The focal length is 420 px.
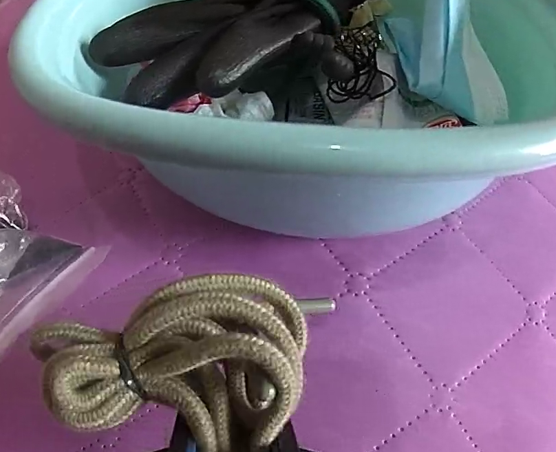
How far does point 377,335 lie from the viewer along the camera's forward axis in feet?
0.53

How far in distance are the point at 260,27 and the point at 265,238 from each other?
3.82 inches

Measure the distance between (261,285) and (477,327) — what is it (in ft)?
0.34

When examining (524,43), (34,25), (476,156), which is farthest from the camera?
(524,43)

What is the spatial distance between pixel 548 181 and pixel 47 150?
0.965 feet

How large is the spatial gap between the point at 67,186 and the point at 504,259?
0.747 feet

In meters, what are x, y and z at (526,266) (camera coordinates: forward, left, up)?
(0.174, -0.117, -0.013)

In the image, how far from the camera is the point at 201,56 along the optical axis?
0.17 m

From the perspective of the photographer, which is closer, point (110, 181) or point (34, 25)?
point (34, 25)

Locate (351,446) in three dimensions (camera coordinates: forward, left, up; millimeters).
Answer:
(137, -29, -78)

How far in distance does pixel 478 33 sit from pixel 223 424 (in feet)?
0.82

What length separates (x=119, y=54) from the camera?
17.9 cm

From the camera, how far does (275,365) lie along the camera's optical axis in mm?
96

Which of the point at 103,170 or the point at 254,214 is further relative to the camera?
the point at 103,170

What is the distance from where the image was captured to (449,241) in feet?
0.61

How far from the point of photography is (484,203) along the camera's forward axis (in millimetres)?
196

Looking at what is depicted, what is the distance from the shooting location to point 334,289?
0.17 metres

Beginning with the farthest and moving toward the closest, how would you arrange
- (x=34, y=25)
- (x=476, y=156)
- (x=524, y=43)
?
(x=524, y=43), (x=34, y=25), (x=476, y=156)

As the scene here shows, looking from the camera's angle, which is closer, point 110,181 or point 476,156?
point 476,156

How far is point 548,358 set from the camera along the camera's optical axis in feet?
0.48

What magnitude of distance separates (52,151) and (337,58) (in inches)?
6.87

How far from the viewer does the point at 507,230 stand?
186 mm

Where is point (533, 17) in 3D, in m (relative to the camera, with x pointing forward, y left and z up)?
(0.176, -0.136, 0.118)
